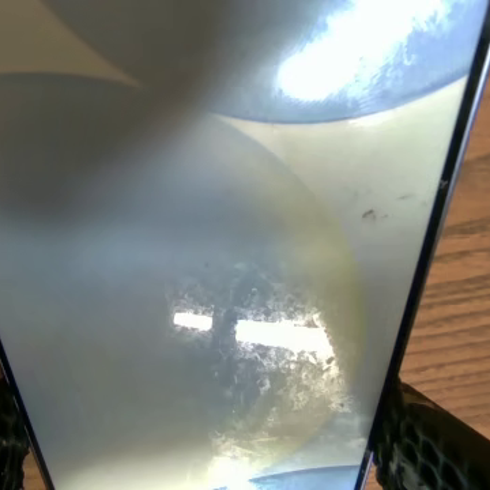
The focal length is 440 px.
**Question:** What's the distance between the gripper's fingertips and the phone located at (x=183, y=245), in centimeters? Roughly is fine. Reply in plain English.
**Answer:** The distance from the fingertips to the phone located at (x=183, y=245) is 4 cm.

